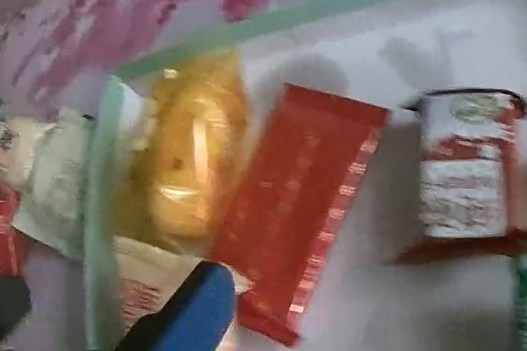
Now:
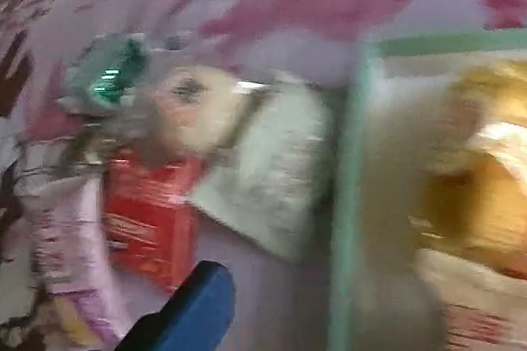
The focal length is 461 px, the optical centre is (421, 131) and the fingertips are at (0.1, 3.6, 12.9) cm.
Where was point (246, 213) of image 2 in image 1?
[45, 228]
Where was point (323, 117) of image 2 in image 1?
[86, 141]
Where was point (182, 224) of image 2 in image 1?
[11, 245]
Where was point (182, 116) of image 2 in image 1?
[3, 160]
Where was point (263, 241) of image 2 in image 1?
[60, 249]
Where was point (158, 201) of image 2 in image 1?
out of view
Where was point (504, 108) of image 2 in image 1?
[177, 105]
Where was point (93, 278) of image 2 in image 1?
out of view
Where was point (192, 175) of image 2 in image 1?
[13, 206]
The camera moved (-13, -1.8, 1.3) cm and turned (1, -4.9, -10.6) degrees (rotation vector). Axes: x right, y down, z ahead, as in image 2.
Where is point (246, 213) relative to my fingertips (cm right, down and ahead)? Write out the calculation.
Match in image 1: (45, 228)
Lens distortion: too large to triangulate
Depth ≈ 21.0 cm
Right of the camera ≈ -8.5 cm
Down from the camera ≈ 4.0 cm
From the fingertips = (right, down, depth) − fingertips = (-8.5, 4.0, 21.0) − (0.1, 3.6, 12.9) = (-8.6, 0.4, 8.1) cm
Between the fingers? no
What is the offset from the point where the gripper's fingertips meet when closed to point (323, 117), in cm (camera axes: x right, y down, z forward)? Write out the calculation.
Match in image 1: (86, 141)
Lens distortion: too large to triangulate
Depth ≈ 23.0 cm
Right of the camera = (x − centre x) × depth ÷ focal length = (323 − 421) × 23.0 ÷ 461 = -4.9 cm
Down from the camera = (y − centre y) × depth ÷ focal length = (117 − 131) × 23.0 ÷ 461 = -0.7 cm
From the fingertips = (right, down, depth) − fingertips = (-4.9, -0.7, 23.0) − (0.1, 3.6, 12.9) = (-5.0, -4.3, 10.1) cm
Between the fingers? no
